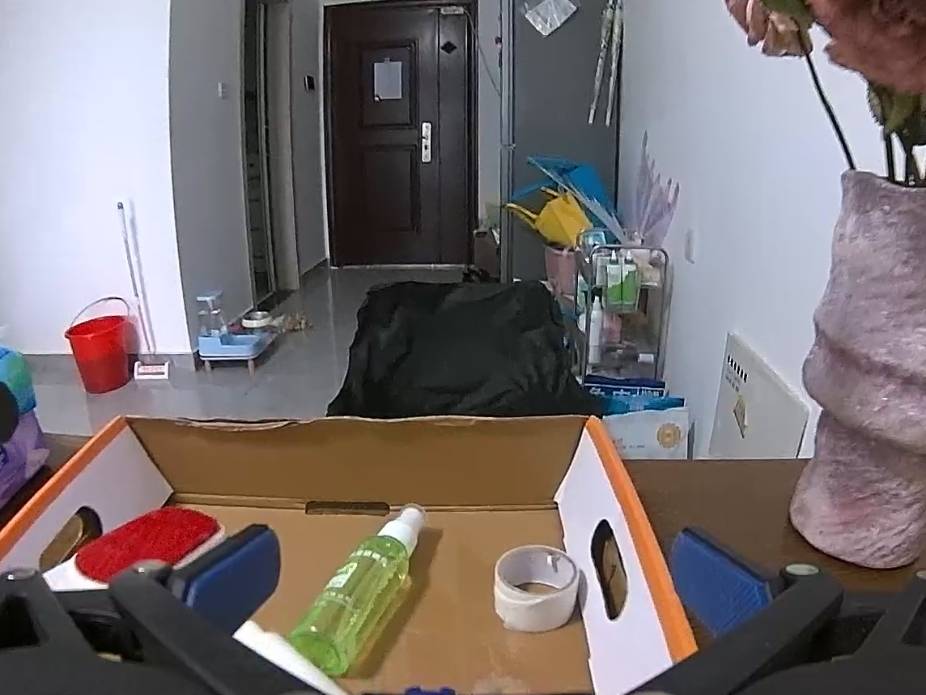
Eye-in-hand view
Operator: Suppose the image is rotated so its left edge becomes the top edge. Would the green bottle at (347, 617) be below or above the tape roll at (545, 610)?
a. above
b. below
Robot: a. above
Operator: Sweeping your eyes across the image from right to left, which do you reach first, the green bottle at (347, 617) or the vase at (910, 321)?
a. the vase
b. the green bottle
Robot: a. the vase
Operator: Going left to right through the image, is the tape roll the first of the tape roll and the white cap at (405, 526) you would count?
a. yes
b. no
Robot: b. no
